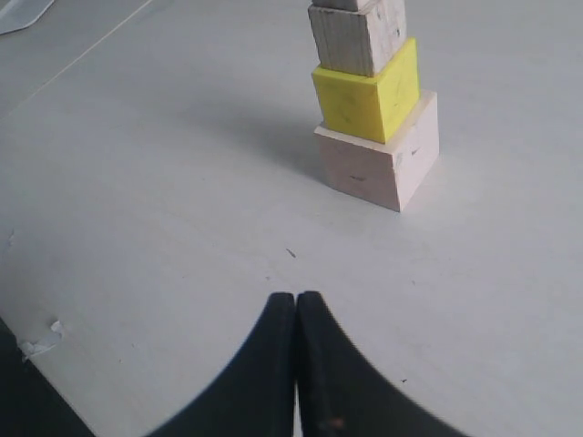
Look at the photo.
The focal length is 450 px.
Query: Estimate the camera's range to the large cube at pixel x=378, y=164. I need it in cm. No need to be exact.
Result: ~37 cm
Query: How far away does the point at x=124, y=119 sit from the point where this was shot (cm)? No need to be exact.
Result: ~66 cm
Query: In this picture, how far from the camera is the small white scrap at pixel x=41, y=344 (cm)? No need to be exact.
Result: ~44 cm
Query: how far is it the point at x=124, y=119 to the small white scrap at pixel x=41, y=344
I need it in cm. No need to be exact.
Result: ~33 cm
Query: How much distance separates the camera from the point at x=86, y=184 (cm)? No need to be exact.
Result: ~58 cm
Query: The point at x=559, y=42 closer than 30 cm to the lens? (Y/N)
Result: N
